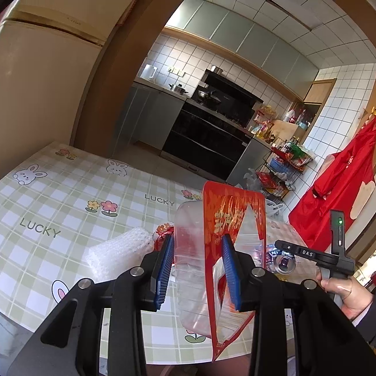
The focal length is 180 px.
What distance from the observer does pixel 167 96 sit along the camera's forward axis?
1862 mm

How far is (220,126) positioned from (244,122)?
58.8 cm

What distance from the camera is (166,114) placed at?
6.461 ft

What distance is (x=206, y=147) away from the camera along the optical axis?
2.130 meters

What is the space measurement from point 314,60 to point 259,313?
292.2 centimetres

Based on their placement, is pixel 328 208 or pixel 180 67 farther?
pixel 180 67

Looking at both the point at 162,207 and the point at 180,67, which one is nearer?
the point at 162,207

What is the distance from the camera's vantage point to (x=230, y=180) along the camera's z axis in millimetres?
2230

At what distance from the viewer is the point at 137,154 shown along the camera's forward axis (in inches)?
75.50

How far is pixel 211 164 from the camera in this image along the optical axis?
2.225 meters

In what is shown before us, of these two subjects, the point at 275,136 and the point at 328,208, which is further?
the point at 275,136

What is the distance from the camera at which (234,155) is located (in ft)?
7.030

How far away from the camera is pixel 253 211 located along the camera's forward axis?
159mm

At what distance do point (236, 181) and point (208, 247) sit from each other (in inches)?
86.97

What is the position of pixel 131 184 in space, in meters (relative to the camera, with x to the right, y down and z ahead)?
(-0.170, -0.011, 0.523)

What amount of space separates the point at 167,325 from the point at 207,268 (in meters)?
0.211

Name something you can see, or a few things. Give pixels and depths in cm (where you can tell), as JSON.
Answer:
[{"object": "black built-in oven", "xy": [207, 136], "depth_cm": 206.5}, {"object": "cream two-door fridge", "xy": [33, 87]}, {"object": "red fabric apron", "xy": [342, 179], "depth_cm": 74.5}]

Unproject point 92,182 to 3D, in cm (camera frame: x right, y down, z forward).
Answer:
(-26.0, -1.5, 43.6)
